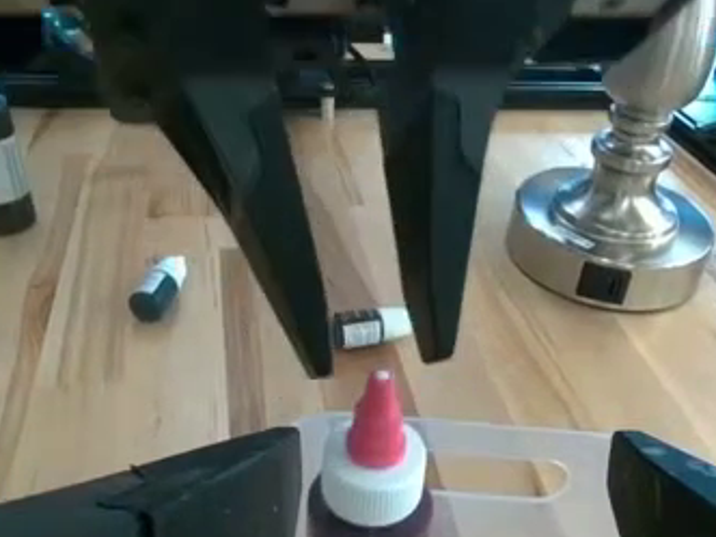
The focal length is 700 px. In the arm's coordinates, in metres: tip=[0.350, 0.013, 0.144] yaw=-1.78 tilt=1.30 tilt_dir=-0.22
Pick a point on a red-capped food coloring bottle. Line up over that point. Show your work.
Red-capped food coloring bottle: pixel (369, 535)
Where the gripper would land: below the picture
Gap right in the picture ~ -0.015 m
Gap up in the picture ~ 0.039 m
Picture right, in the arm's axes = (cos(yaw), sin(yaw)) = (cos(-1.78), sin(-1.78)) = (-0.208, -0.978)
Picture up, in the arm's axes = (-sin(yaw), cos(yaw)) = (0.978, -0.208)
Move = gap right * picture right + gap up * picture up = -0.015 * (-0.208, -0.978) + 0.039 * (0.978, -0.208) = (0.041, 0.007) m
Target = tip + move = (0.350, 0.013) + (0.041, 0.007) = (0.391, 0.020) m
Length of the move = sqrt(0.041**2 + 0.007**2) = 0.042 m
Lined up already (within 0.02 m)? 0.042 >= 0.02, so no
